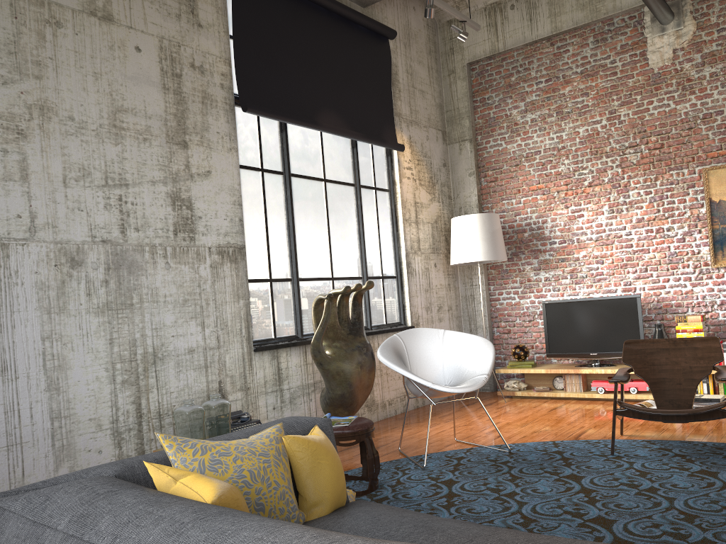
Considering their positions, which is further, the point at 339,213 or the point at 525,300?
the point at 525,300

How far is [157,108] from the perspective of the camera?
16.1 feet

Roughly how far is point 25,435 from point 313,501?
2.68 m

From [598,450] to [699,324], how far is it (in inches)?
99.0

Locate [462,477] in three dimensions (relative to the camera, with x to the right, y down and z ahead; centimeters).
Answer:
(70, 131, 444)

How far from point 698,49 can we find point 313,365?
17.4 feet

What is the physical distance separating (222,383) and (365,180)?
306 centimetres

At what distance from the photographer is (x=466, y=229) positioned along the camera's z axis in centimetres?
746

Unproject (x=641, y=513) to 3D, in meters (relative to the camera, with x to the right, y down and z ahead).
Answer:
(1.53, 1.22, 3.46)

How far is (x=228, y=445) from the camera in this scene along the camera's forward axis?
201 centimetres

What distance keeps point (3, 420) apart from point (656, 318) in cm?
640

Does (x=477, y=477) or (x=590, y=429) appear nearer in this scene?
(x=477, y=477)

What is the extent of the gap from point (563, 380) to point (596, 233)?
1782mm

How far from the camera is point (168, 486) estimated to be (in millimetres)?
1736

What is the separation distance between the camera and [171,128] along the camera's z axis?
4993 mm

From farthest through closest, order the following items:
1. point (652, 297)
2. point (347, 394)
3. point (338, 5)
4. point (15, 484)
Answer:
point (652, 297) > point (338, 5) > point (347, 394) > point (15, 484)

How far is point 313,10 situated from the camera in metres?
6.43

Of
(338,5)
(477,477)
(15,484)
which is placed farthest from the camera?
(338,5)

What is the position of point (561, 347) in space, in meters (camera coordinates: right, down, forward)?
(2.33, 0.65, 7.40)

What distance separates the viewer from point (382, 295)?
7.25 m

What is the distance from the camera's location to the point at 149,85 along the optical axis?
191 inches

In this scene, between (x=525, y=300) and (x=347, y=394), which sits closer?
(x=347, y=394)

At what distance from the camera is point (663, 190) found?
6985mm
